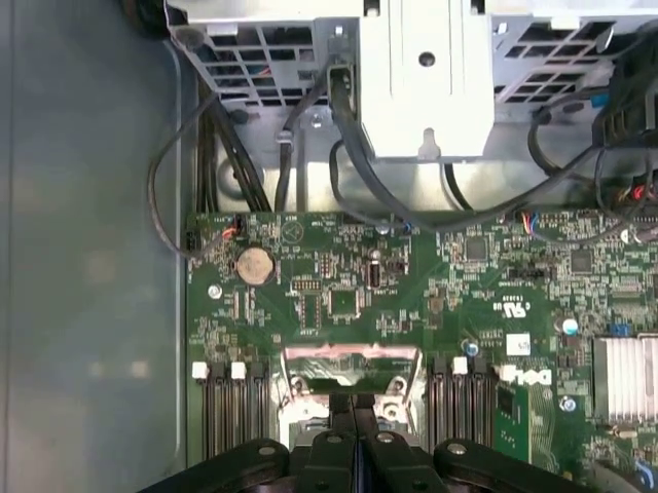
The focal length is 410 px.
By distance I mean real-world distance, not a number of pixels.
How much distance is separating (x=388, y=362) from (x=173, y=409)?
0.12 meters

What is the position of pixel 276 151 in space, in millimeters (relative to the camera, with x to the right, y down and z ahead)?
(-31, -61, 248)

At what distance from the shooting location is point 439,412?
222 millimetres

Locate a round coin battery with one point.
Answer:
(254, 265)

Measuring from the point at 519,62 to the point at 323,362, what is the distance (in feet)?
0.58

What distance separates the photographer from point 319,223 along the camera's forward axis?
0.751ft

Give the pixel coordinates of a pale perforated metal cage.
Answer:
[426, 73]

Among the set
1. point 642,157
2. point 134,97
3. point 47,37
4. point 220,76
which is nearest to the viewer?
point 47,37

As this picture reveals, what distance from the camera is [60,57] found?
127mm

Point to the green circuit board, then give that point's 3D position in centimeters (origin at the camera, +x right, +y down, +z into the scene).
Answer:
(339, 267), at (0.7, 0.9, 22.8)

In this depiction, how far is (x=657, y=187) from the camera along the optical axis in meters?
0.22

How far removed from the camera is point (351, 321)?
8.93 inches

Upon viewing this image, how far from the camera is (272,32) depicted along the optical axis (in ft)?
0.53

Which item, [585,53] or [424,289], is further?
[424,289]

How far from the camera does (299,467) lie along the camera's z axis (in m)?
0.11

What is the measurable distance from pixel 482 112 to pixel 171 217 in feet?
0.52

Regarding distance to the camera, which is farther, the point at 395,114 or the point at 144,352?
the point at 144,352

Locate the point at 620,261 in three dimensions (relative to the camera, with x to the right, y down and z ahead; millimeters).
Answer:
(163, 6, 224)

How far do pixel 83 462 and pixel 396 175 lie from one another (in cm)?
20.1

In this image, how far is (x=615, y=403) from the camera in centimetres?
21.3
